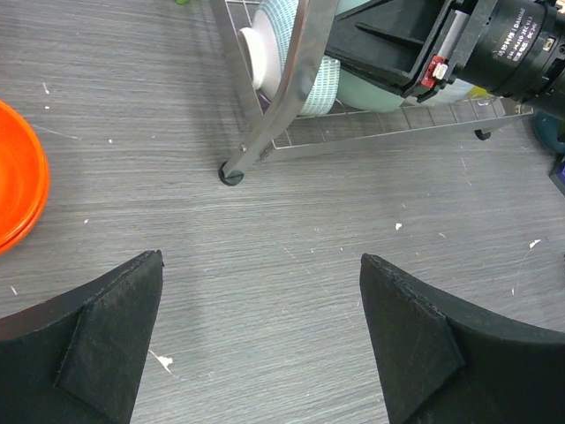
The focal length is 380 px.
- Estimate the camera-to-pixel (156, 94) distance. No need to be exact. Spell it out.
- thirty-five centimetres
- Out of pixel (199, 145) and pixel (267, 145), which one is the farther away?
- pixel (199, 145)
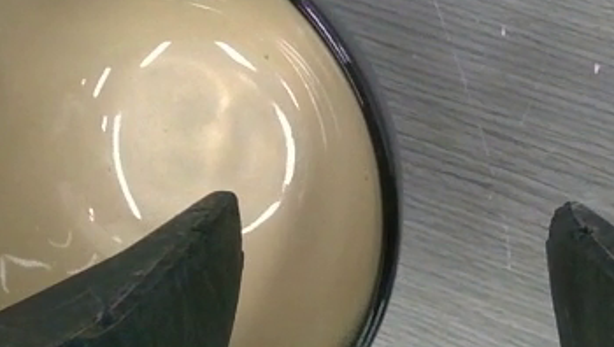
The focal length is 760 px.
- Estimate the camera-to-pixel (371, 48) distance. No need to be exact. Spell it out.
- twenty-seven centimetres
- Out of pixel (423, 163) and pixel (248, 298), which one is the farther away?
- pixel (423, 163)
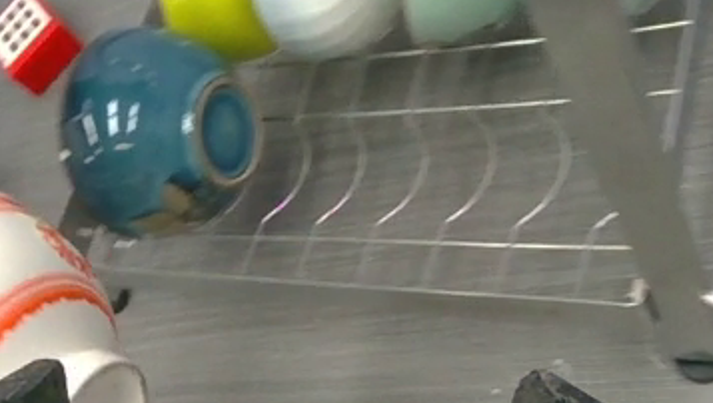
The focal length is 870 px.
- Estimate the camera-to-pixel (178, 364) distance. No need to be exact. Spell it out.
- fifty-three centimetres
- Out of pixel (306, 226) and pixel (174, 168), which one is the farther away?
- pixel (306, 226)
